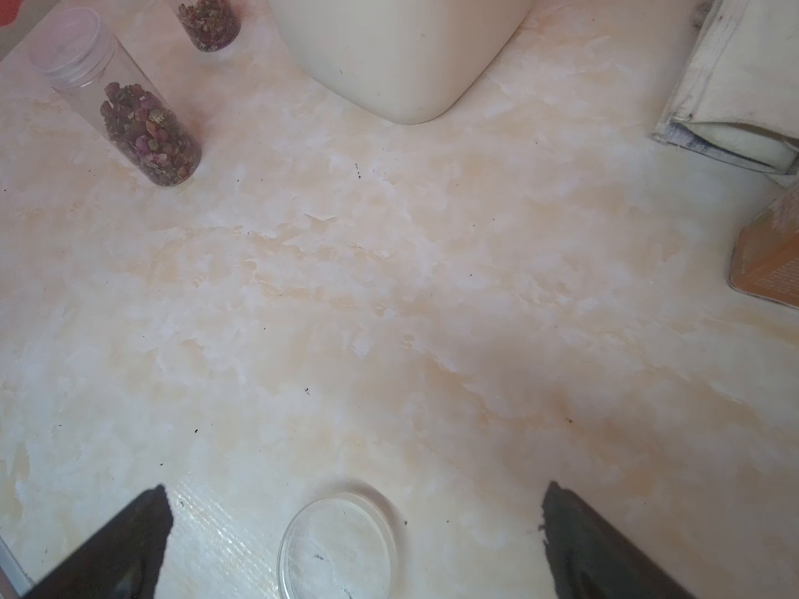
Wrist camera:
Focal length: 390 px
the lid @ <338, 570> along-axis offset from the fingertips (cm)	7.1
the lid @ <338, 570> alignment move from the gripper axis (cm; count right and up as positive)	-1.0, -14.4
